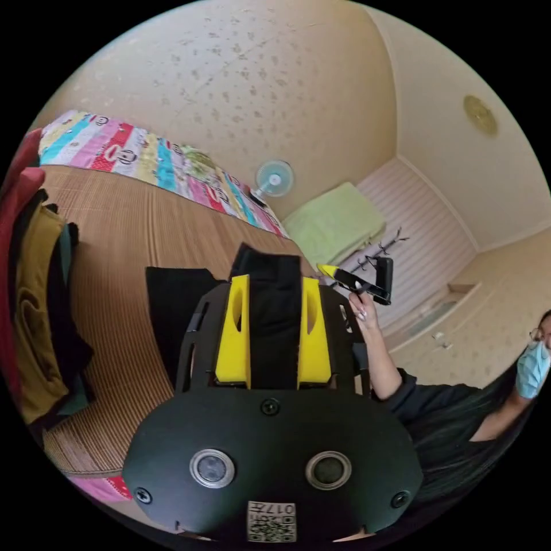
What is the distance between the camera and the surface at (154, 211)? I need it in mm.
412 mm.
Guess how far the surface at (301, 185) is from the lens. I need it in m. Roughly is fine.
1.86 m.
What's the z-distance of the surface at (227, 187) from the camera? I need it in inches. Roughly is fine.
41 in.
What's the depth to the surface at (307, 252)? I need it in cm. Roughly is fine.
221 cm.
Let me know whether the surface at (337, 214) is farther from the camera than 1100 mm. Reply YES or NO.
YES.
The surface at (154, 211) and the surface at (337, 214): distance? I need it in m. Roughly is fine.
2.20 m.
